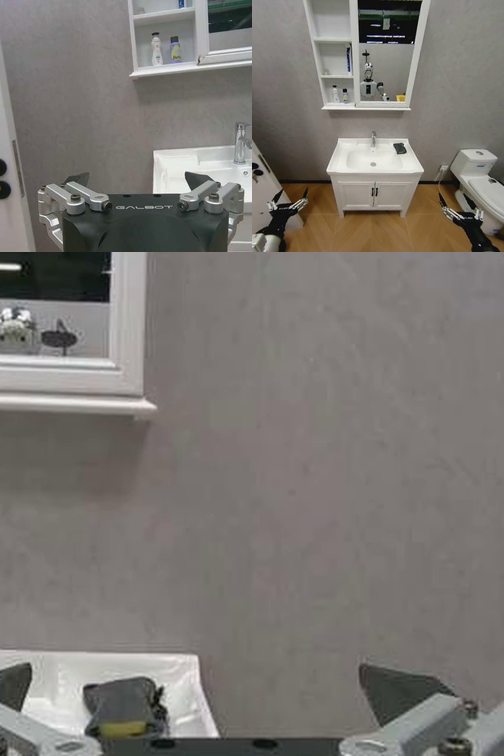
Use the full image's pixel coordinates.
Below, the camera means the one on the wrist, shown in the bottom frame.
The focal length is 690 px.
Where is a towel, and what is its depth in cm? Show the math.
Location: (126, 705)
Opposite edges: (89, 712), (164, 705)
Size in pixels = √((164 - 89)² + (712 - 705)²) = 75 px
True size ≈ 10.4 cm
Depth = focal length · true size / size in pixels = 690 · 10.4 / 75 = 95.7 cm
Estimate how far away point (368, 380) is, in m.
1.07
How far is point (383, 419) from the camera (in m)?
1.07
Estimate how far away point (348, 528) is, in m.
1.08
